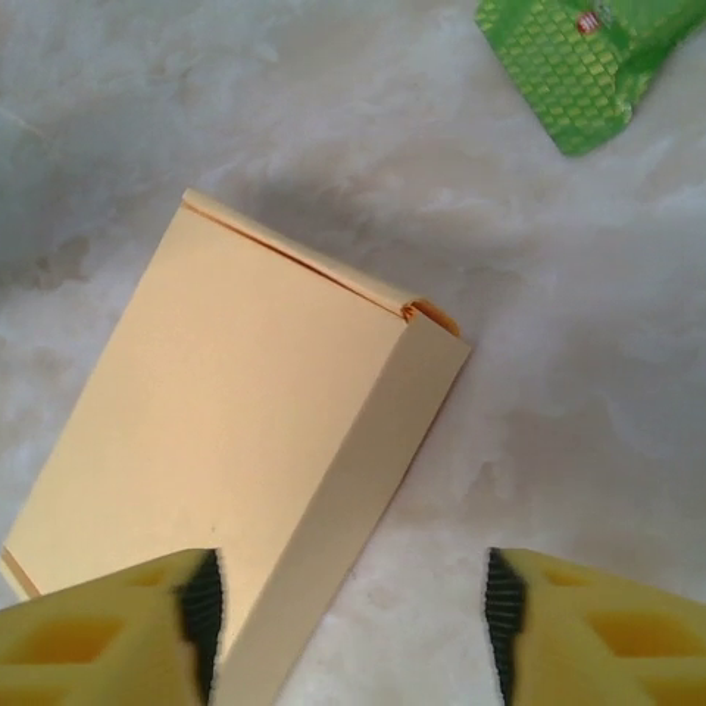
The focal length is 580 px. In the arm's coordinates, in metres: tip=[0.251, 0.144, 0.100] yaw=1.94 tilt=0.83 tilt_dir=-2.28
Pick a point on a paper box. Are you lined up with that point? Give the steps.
Paper box: pixel (228, 443)
Where the gripper would land, going straight down: (494, 546)
Offset right in the picture ≈ -0.066 m
Offset up in the picture ≈ 0.030 m
Picture right, in the arm's axes = (cos(yaw), sin(yaw)) = (cos(1.94), sin(1.94)) = (-0.361, 0.933)
Picture up, in the arm's axes = (-sin(yaw), cos(yaw)) = (-0.933, -0.361)
Move = offset right * picture right + offset up * picture up = -0.066 * (-0.361, 0.933) + 0.030 * (-0.933, -0.361) = (-0.004, -0.072) m
Goal = tip + move = (0.251, 0.144) + (-0.004, -0.072) = (0.247, 0.072) m
Distance to move = sqrt((-0.004)^2 + (-0.072)^2) = 0.072 m
Lined up (within 0.02 m)? 0.072 >= 0.02, so no
